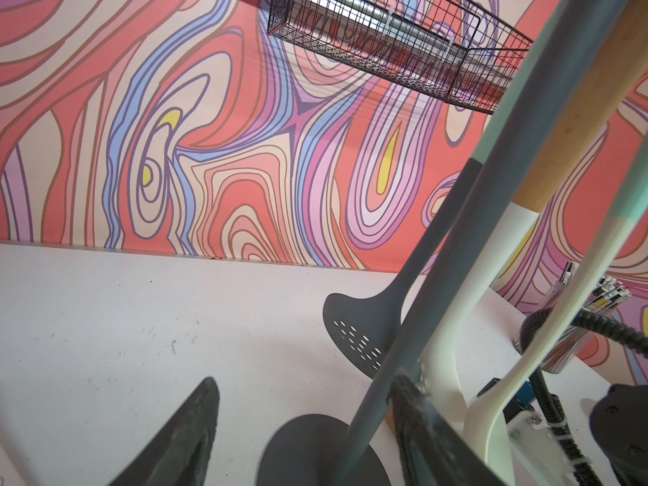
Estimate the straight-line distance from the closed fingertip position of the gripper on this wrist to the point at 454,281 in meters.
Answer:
0.11

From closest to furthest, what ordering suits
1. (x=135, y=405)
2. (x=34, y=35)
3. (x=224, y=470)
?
1. (x=224, y=470)
2. (x=135, y=405)
3. (x=34, y=35)

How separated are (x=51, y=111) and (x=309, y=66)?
416 millimetres

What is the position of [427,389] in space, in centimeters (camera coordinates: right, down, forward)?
(7.9, 10.7, 22.1)

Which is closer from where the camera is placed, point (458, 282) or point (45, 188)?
point (458, 282)

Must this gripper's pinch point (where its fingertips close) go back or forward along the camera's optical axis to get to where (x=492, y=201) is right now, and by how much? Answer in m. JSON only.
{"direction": "forward", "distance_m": 0.051}

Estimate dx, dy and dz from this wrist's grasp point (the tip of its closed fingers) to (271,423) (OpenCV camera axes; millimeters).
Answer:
(-53, 142, 211)

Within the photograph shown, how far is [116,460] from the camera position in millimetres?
233

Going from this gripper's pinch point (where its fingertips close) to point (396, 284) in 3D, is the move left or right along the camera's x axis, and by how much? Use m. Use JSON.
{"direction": "right", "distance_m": 0.062}

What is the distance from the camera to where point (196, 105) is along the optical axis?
44.6 centimetres

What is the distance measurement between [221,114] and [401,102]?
1.198 feet

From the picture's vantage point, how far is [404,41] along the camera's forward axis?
49.0cm

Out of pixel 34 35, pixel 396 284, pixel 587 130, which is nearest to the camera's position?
pixel 587 130

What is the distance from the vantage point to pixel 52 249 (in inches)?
16.46

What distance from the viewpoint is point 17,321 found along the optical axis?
30.4 centimetres

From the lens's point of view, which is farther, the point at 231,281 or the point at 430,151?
the point at 430,151

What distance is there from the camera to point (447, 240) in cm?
16.5

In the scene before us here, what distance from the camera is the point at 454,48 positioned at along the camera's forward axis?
20.39 inches

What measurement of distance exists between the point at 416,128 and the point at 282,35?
1.114ft

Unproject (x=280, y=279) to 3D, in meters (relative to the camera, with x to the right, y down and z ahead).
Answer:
(-0.090, 0.069, 0.549)

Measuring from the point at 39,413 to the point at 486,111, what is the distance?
2.305ft

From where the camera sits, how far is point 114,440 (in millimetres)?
245

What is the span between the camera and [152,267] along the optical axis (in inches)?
18.11

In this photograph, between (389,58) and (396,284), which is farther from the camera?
(389,58)

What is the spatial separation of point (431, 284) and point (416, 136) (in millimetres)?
536

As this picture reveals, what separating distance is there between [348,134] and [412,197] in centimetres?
23.6

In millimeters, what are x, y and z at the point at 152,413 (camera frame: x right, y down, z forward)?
(-180, 167, 274)
